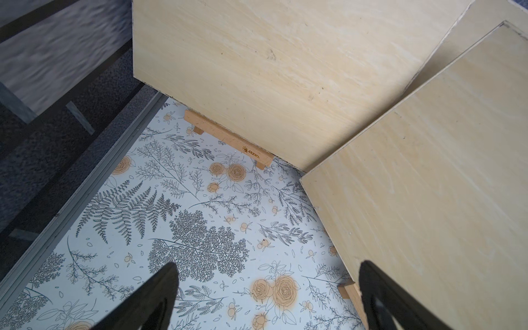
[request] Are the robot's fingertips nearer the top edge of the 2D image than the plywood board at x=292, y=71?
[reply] no
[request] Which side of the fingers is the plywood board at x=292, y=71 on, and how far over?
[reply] 4.1 cm to the right
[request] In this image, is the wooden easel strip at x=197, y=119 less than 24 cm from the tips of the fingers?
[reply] no
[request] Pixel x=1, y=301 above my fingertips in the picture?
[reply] no
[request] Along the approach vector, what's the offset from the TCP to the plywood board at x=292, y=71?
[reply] approx. 25.8 cm
